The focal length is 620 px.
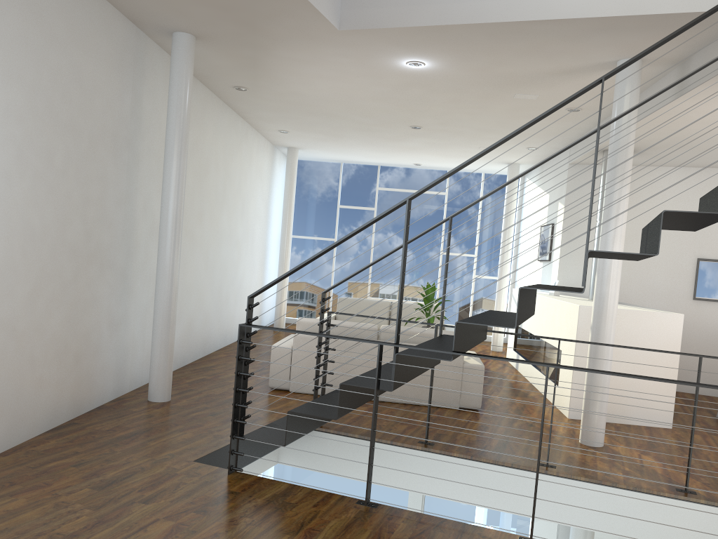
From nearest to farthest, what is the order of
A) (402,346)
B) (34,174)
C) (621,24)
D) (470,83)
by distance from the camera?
1. (402,346)
2. (34,174)
3. (621,24)
4. (470,83)

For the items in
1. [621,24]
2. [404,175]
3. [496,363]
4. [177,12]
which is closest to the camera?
[621,24]

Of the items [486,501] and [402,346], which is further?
[486,501]

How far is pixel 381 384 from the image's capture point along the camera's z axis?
2797mm

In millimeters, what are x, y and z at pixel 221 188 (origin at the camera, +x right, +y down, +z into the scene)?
(-1327, -937, 5987)

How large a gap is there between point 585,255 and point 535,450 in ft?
5.61

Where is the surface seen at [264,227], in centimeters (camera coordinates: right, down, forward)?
(-120, -75, 793)

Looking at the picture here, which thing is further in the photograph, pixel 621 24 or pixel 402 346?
pixel 621 24

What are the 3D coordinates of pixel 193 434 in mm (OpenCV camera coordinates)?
(-925, 830, 3482)

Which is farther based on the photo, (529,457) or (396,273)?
(396,273)

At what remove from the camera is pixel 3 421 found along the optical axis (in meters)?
2.95

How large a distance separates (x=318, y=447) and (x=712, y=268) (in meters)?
4.50

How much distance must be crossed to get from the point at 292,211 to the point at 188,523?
6.07 m

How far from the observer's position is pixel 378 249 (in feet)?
29.8

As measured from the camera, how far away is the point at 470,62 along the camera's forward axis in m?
4.12

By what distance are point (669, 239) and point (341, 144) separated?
12.4ft

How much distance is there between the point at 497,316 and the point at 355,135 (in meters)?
4.39

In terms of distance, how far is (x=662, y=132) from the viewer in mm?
4740

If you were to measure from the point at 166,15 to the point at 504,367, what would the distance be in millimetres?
4778

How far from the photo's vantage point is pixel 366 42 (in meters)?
3.90

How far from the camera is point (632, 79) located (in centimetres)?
379

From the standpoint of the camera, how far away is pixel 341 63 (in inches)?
172

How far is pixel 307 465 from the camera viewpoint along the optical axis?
12.6ft
